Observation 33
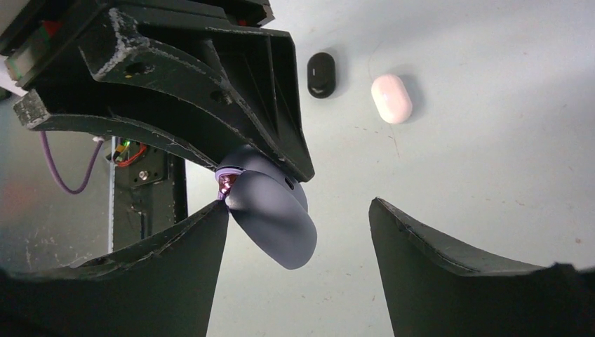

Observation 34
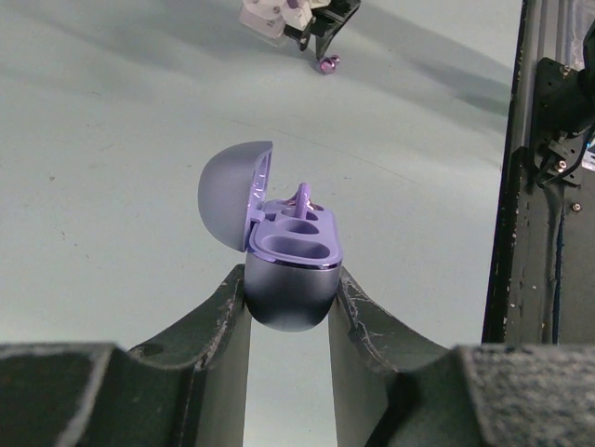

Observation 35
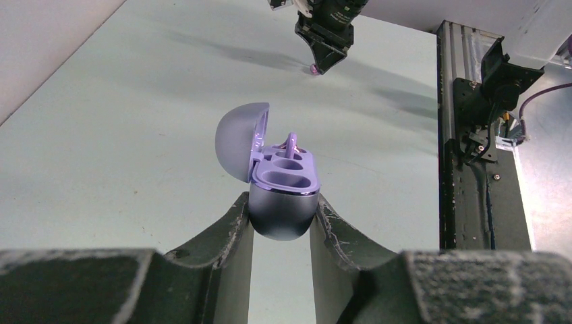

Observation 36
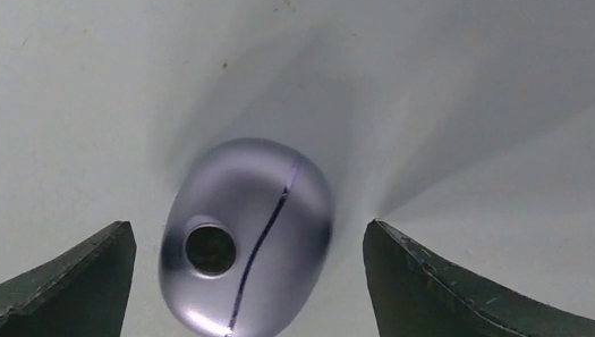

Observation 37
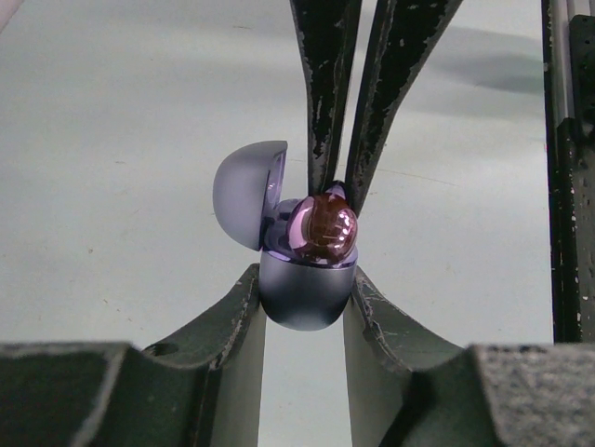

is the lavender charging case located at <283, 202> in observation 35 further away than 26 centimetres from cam no
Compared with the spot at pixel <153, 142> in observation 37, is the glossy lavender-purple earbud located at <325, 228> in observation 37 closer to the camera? yes
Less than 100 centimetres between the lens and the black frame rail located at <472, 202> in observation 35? yes
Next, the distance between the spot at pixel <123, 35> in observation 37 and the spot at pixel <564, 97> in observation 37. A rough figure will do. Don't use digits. fifty-six centimetres
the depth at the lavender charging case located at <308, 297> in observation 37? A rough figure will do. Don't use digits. eleven centimetres
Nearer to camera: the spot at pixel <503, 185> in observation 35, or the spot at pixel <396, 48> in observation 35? the spot at pixel <503, 185> in observation 35
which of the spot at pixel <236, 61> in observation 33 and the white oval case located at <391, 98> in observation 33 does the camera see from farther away the white oval case located at <391, 98> in observation 33
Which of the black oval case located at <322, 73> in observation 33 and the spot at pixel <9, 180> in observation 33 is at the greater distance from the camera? the spot at pixel <9, 180> in observation 33
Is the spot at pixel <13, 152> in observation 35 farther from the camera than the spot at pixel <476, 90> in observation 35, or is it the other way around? the spot at pixel <476, 90> in observation 35
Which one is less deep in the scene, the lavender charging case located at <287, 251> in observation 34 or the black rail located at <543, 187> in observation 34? the lavender charging case
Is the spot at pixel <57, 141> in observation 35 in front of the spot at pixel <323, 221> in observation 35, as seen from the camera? no
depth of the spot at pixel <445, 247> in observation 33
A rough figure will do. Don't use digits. nine centimetres
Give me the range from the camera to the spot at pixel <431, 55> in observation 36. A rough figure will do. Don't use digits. fifteen centimetres
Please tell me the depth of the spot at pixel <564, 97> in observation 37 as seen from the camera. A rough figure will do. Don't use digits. forty-six centimetres
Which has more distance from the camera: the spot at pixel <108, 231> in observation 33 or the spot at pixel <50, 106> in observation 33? the spot at pixel <108, 231> in observation 33
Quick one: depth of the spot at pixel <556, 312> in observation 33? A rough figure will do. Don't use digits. five centimetres
